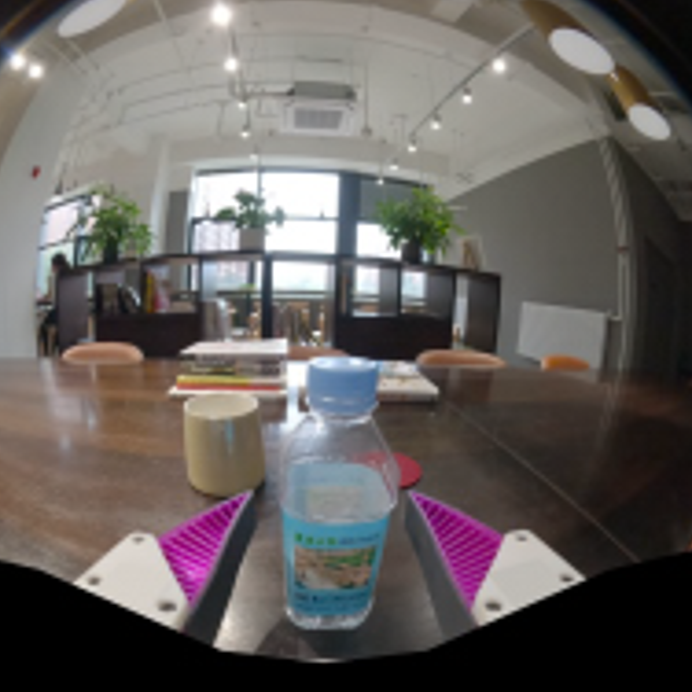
Question: Please tell me the depth of the surface at (115, 248) as seen from the camera. Report lengths in m.
Answer: 1.6 meters

Question: What depth would a depth sensor at the camera report for the surface at (241, 112), in m?
Answer: 4.2 meters

Question: Which of the two, the surface at (126, 207) or the surface at (336, 568), is further from the camera?
Answer: the surface at (126, 207)

Question: What distance is the surface at (322, 259) from the camera at, in m?
Answer: 1.9 meters

Question: How distant is the surface at (373, 454) from the surface at (241, 112), in m?
Answer: 6.0 meters

Question: Which is nearer to the camera, would you say: the surface at (535, 226) or the surface at (373, 454)?
Answer: the surface at (373, 454)

